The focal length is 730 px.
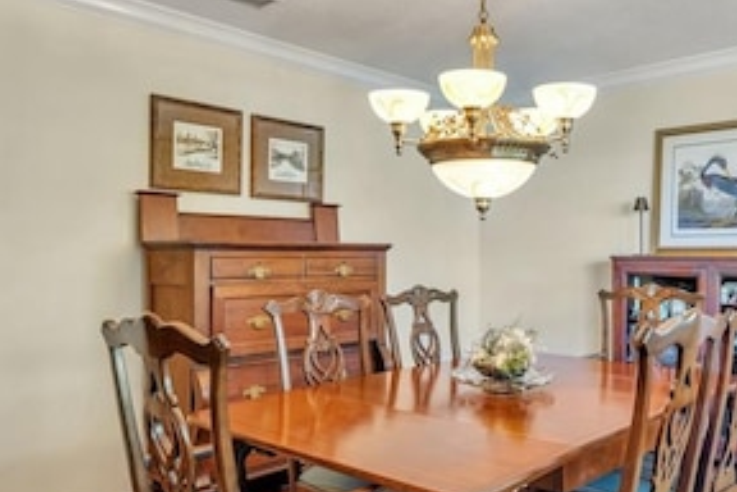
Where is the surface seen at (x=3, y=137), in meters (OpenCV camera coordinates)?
(-1.50, -0.46, 3.31)

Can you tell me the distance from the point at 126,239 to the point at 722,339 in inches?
110

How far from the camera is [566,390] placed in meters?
2.40

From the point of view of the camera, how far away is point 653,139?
171 inches

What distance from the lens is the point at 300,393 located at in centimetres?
249

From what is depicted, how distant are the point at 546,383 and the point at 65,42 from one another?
2.59 m

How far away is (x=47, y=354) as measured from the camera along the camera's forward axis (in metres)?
3.42

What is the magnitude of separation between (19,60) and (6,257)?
84 cm

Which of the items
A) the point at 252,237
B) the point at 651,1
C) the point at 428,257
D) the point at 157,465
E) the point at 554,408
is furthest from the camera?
the point at 428,257

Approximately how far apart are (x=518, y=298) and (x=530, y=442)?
3358 millimetres

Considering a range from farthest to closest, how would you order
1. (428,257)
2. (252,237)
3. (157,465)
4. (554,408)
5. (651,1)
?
(428,257) > (252,237) > (651,1) > (554,408) > (157,465)

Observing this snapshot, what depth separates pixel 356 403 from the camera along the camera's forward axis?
230 centimetres

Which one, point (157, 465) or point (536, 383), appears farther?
point (536, 383)

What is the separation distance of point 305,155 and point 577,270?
192 cm

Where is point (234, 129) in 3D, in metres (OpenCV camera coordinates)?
(-0.69, -0.62, 4.03)

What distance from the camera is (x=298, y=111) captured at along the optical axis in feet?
14.2

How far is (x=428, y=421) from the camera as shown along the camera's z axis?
2.04 metres

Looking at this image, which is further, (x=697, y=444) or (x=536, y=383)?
(x=536, y=383)

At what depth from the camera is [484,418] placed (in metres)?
2.04

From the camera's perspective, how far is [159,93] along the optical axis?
12.3 feet

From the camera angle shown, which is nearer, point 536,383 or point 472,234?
point 536,383

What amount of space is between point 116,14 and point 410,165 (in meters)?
2.05

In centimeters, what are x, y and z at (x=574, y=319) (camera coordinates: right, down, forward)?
(140, 49, 472)
